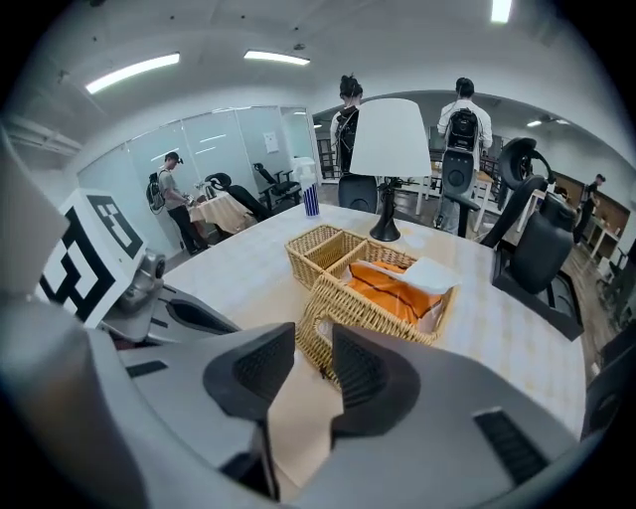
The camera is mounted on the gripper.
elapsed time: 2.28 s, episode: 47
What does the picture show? A gripper is held over a wicker basket on a cloth-covered table, with people working in the room behind.
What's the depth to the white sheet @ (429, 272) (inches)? 6.2 inches
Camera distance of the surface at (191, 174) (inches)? 85.3 inches
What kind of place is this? It looks like an indoor office or lab with glass partitions and ceiling lights.
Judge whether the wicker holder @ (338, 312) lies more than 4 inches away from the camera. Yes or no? yes
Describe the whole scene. A gripper reaches over a table with a light checked cloth, where a divided wicker basket holds orange and white items. A lamp with a white shade and a striped cup stand behind it, and another black and grey device sits on the right. In the background, several people stand at other tables in a bright room, some wearing backpacks.
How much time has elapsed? 2.28 s
